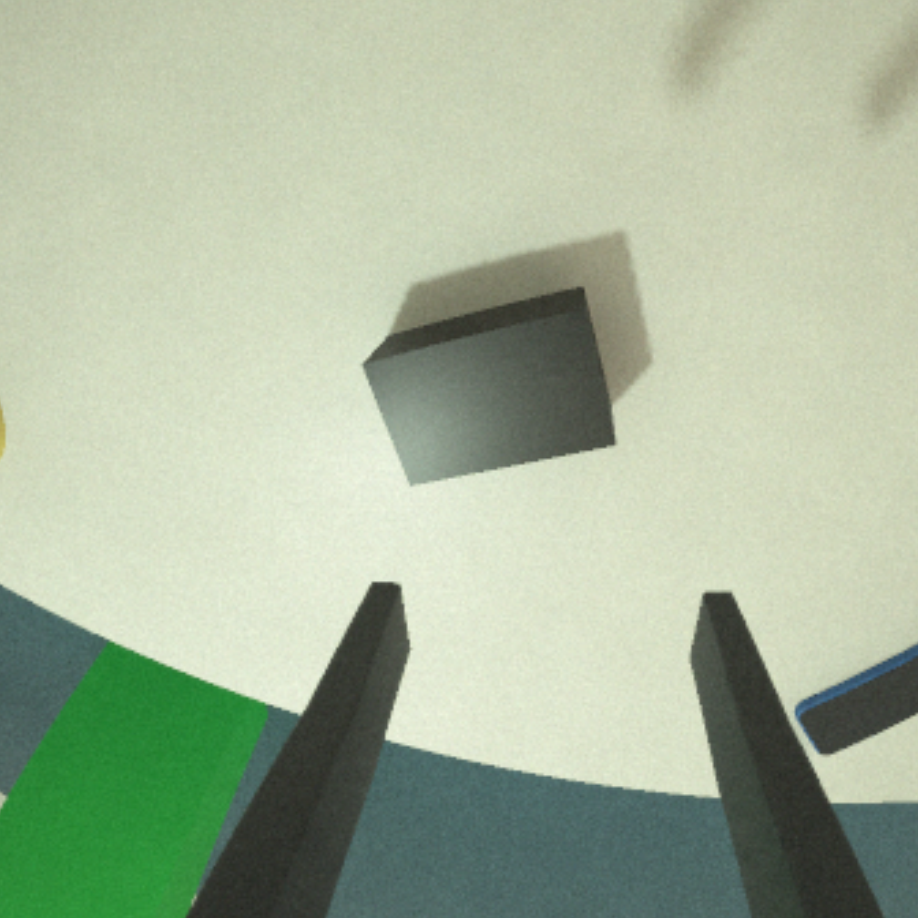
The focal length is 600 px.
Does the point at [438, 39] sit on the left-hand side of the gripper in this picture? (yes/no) yes
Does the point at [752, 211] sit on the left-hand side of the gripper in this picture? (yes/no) no
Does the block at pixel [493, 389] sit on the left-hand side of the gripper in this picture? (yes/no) yes
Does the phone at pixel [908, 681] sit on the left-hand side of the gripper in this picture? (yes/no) no
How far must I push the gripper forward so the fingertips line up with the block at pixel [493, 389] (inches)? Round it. 4 inches
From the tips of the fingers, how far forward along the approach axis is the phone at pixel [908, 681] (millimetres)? 143 millimetres
